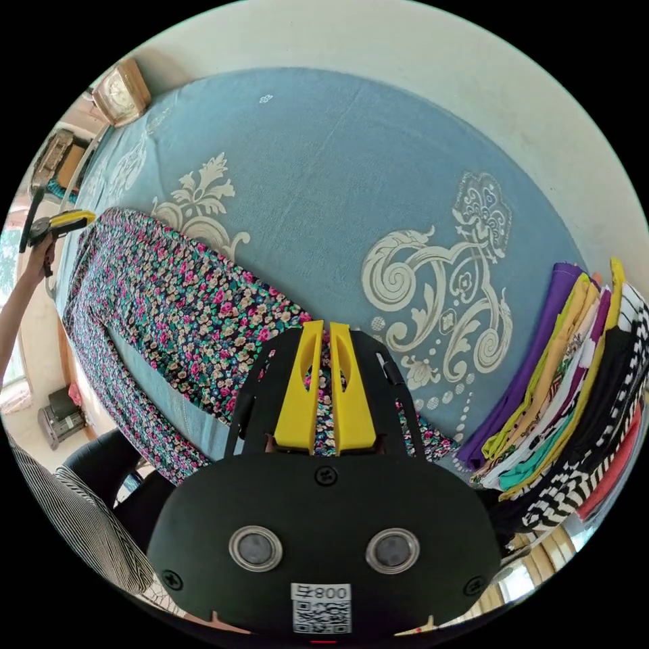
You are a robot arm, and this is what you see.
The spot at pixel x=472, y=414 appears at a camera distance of 0.202 m.
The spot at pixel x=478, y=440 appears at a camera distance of 0.195 m.
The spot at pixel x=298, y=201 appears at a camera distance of 0.175 m.
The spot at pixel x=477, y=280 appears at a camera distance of 0.175 m.
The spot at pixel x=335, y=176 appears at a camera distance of 0.167 m.
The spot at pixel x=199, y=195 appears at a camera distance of 0.179 m.
